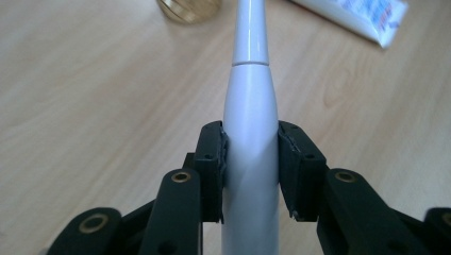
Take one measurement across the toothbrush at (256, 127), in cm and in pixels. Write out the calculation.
Real size ≈ 2.1 cm
Opposite edges: (223, 127), (277, 127)
Size in the image = 277 - 223 = 54 px
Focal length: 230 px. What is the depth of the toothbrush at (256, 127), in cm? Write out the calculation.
Distance = focal length × real size / size in the image = 230 × 2.1 / 54 = 8.9 cm
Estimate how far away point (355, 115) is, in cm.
20.2
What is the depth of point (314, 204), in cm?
7.7
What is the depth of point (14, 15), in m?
0.261
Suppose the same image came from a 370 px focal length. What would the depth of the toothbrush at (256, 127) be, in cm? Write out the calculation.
Distance = focal length × real size / size in the image = 370 × 2.1 / 54 = 14.4 cm
